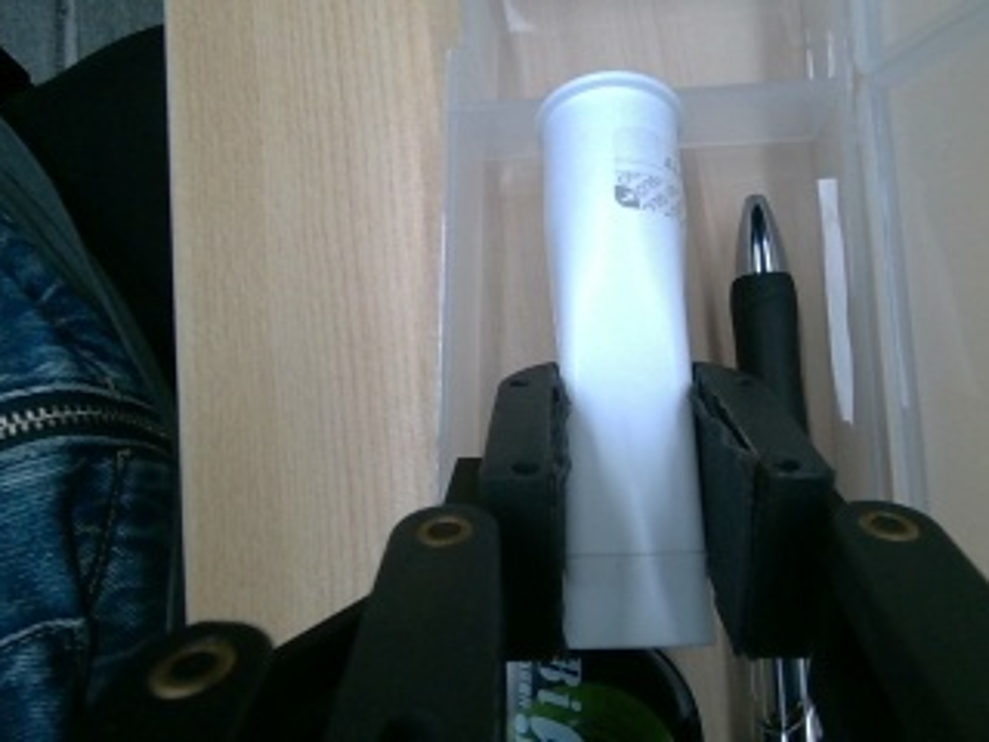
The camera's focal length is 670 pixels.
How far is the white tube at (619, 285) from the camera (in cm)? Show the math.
True size ≈ 8.1 cm
Edge pixels: (608, 72), (639, 643)
Size in the image = √((639 − 608)² + (643 − 72)²) = 572 px
Depth = focal length × true size ÷ size in the image = 670 × 8.1 ÷ 572 = 9.5 cm
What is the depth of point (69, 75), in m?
0.267
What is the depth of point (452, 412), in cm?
13.3
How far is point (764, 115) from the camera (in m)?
0.135
